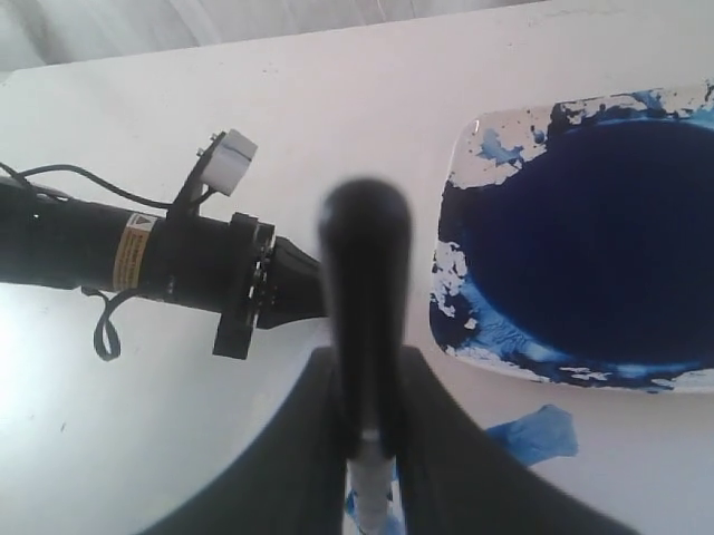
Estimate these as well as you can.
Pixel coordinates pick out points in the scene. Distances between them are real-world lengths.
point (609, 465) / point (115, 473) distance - 12.7 inches.
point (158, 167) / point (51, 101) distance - 16.2 inches.
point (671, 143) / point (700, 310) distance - 5.5 inches.
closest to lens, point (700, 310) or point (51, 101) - Point (700, 310).
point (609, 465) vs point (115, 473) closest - Point (609, 465).
